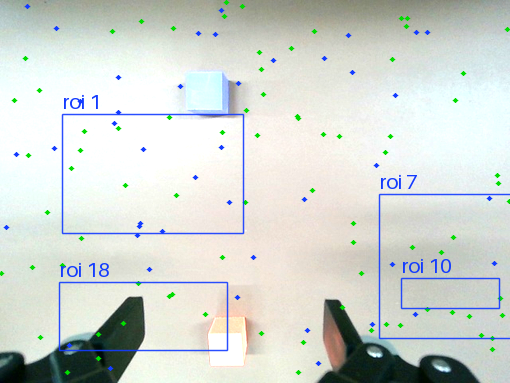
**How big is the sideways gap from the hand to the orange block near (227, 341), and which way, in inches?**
Left: 1.5 in.

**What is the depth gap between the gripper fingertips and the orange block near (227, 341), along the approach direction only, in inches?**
14.4 in.

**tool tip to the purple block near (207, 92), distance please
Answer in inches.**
15.9 in.

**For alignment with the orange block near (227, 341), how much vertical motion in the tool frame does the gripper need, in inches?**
Down: 10.0 in.

